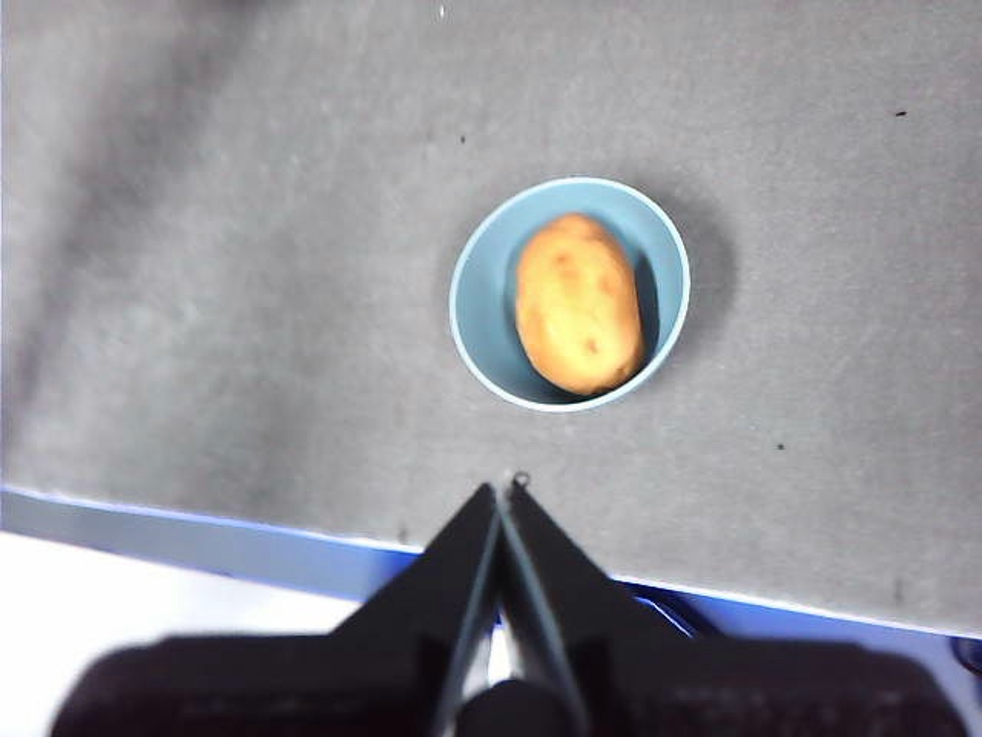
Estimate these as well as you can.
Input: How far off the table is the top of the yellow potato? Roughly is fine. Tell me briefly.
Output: The top of the yellow potato is 60mm above the table.
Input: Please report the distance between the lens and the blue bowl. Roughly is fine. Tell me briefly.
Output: The camera sees the blue bowl at a depth of 369mm.
